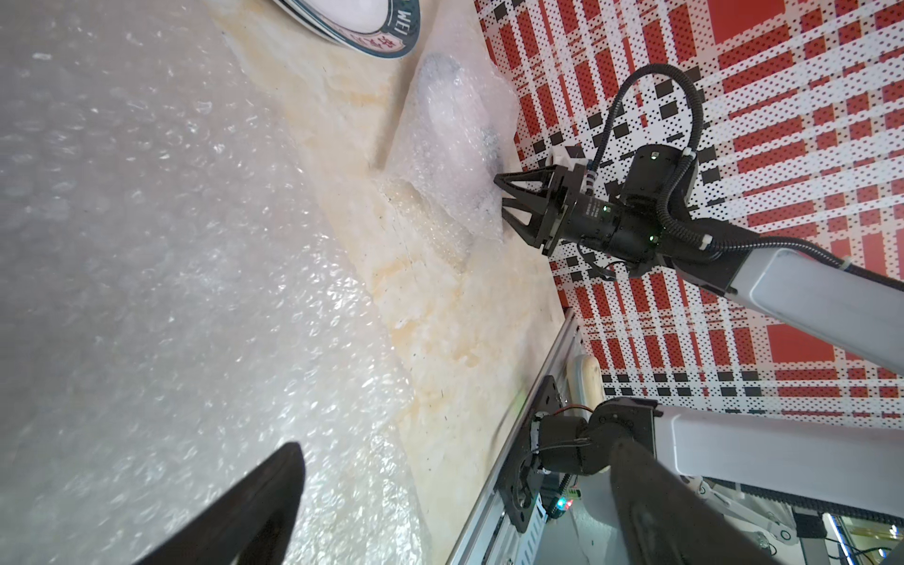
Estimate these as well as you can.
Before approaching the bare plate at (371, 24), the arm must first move 78 mm left and 153 mm up.
